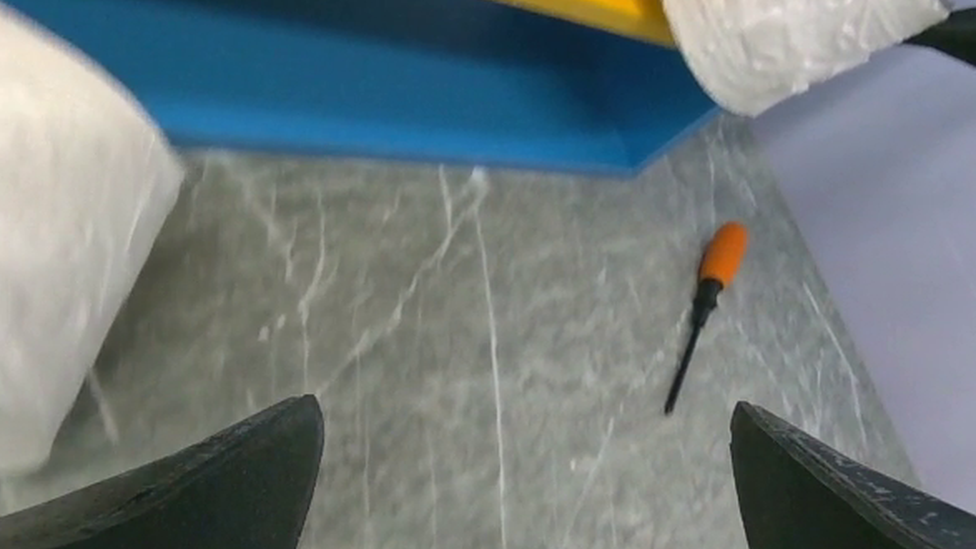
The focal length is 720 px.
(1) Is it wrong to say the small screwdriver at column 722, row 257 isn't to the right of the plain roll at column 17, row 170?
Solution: Yes.
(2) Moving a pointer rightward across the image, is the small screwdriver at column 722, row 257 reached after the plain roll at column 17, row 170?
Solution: Yes.
